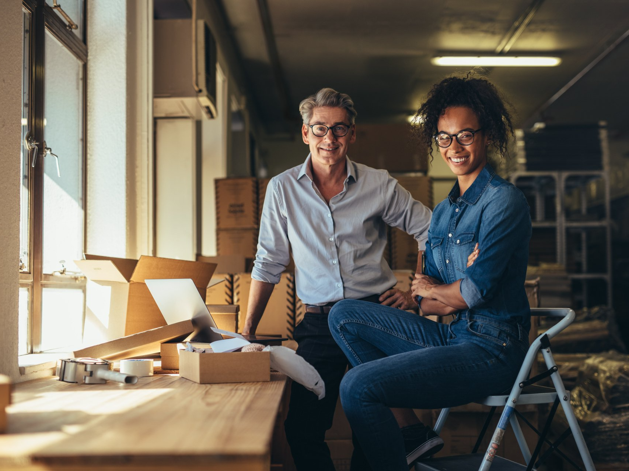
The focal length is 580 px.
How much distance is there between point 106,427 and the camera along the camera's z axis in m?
0.99

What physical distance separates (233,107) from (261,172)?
155 inches

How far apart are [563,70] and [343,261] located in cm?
635

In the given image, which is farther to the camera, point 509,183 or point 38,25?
point 38,25

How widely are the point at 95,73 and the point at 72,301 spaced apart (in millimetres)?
1122

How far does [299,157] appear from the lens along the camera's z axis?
10.7 meters

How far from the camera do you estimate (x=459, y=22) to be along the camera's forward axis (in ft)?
18.9

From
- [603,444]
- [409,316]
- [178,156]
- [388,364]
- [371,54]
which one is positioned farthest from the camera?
[371,54]

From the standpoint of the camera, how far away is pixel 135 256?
9.60ft

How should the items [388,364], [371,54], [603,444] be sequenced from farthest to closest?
[371,54]
[603,444]
[388,364]

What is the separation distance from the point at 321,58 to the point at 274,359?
579 cm

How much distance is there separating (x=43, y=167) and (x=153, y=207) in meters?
0.85

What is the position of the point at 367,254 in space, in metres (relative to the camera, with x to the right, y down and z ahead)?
(0.20, 0.07, 2.21)

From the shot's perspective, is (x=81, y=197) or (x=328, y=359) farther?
(x=81, y=197)

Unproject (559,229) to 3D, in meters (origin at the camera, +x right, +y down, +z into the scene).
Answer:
(2.74, -0.07, 6.45)

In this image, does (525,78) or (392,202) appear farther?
(525,78)

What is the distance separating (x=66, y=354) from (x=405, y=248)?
2.93m

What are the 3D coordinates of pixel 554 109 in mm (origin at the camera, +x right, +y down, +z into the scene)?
(3752, -1968, 9039)

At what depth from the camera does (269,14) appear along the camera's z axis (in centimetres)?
557

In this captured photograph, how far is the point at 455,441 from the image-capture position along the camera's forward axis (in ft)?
8.98

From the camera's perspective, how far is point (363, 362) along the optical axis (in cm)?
186

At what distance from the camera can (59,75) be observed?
2606 mm

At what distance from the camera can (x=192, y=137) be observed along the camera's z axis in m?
4.77
